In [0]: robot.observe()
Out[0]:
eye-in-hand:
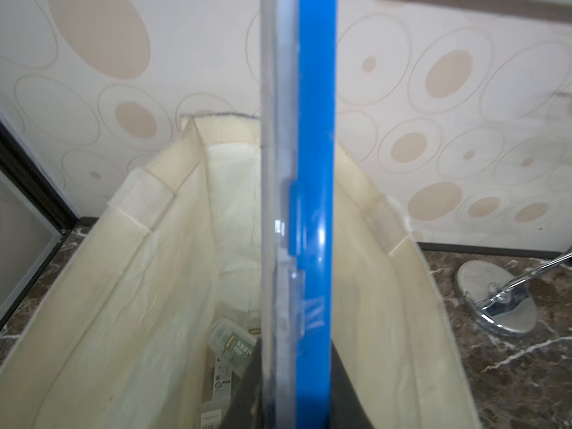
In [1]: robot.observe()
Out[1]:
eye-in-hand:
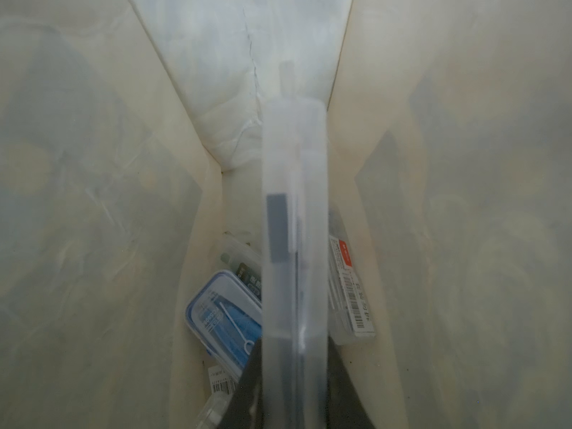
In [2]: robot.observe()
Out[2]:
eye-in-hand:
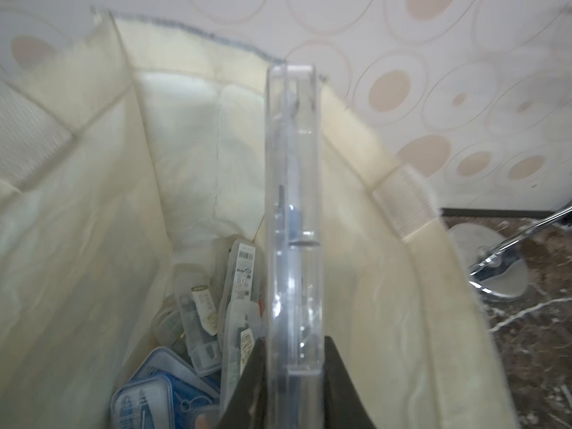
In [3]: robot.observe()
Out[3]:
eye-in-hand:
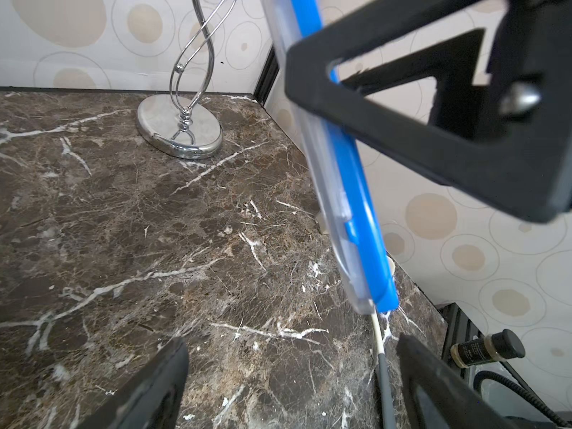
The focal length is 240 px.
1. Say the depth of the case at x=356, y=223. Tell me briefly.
Close to 0.090 m.
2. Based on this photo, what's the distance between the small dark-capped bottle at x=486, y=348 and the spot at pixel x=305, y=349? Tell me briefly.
roughly 0.331 m
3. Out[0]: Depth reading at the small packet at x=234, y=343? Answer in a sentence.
The camera is 0.364 m from the small packet at x=234, y=343.
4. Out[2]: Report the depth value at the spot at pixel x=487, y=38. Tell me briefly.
Maybe 0.290 m.
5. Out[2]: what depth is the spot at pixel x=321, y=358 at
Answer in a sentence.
It's 0.063 m away.
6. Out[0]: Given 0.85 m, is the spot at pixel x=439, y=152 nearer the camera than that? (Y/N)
Y
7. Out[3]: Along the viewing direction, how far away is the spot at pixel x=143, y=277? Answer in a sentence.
I'd say 0.284 m.
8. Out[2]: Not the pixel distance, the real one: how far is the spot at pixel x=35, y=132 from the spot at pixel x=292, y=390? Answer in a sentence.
It comes to 0.140 m.
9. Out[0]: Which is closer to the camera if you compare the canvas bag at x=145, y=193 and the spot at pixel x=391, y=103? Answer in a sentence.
The canvas bag at x=145, y=193 is nearer.
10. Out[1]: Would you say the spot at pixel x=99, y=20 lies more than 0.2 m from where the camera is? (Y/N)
N
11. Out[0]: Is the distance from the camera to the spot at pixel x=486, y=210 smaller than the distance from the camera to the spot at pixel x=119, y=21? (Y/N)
N
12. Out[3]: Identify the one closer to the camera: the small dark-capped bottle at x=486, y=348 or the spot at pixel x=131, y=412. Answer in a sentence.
The spot at pixel x=131, y=412 is closest.
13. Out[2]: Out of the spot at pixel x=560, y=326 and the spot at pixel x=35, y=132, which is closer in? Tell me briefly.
The spot at pixel x=35, y=132, it seems.
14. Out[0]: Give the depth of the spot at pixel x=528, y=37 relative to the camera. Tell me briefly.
Depth: 0.287 m.
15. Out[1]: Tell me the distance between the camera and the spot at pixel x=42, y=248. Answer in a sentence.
The depth is 0.094 m.
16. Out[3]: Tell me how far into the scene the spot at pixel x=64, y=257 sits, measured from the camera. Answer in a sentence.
I'd estimate 0.261 m.
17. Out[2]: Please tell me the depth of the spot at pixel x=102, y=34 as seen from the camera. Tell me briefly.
Approximately 0.138 m.
